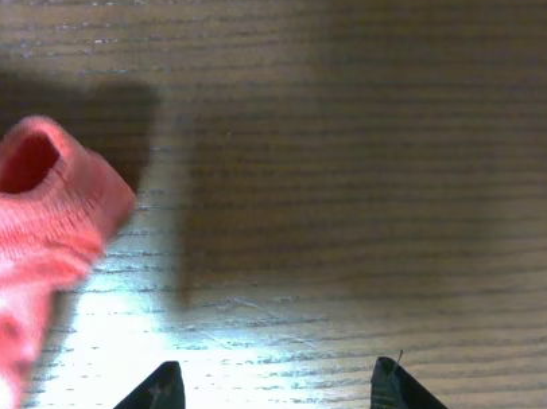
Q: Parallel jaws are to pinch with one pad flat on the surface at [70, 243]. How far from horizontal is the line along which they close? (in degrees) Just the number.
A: 45
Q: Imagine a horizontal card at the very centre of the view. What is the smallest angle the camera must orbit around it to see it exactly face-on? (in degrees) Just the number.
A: 7
